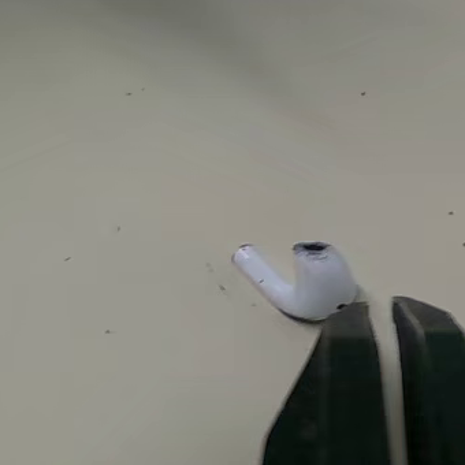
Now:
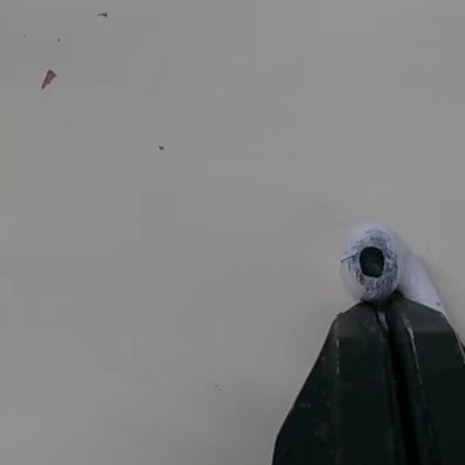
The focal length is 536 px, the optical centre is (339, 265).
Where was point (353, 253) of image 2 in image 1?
moved
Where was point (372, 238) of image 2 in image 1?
moved
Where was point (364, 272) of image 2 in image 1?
moved
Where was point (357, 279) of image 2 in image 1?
moved
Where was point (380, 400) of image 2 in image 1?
on the gripper
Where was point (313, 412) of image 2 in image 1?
on the gripper
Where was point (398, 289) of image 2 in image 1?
moved
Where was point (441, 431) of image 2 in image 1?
on the gripper
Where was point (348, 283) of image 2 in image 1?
moved
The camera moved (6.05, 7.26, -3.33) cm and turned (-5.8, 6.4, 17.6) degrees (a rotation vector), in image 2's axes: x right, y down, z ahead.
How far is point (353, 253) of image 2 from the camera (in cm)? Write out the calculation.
Same point in image 1: it moved, so can't triangulate
Estimated depth ≈ 10.0 cm
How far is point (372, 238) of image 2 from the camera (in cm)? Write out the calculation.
Same point in image 1: it moved, so can't triangulate
Estimated depth ≈ 10.2 cm
